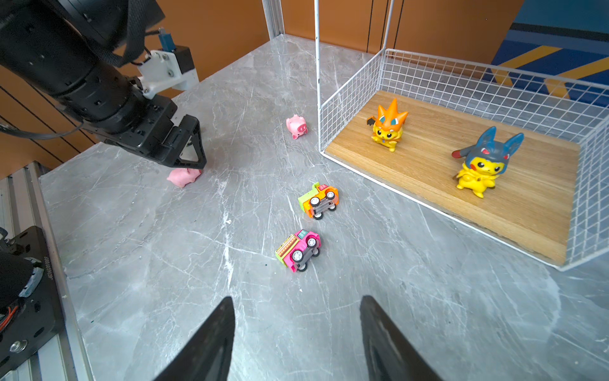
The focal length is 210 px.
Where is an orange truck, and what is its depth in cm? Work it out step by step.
Pixel: (320, 200)
Endpoints: (306, 213), (334, 187)
Size in the image = √((334 - 306)² + (213 - 187)²) = 38 px
True size ≈ 4.9 cm
Depth = focal length · true size / size in the image = 210 · 4.9 / 38 = 27.1 cm
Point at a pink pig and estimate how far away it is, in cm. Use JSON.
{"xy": [297, 124], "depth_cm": 36.7}
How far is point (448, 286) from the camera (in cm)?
22.5
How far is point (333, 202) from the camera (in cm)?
29.2
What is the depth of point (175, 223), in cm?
32.0
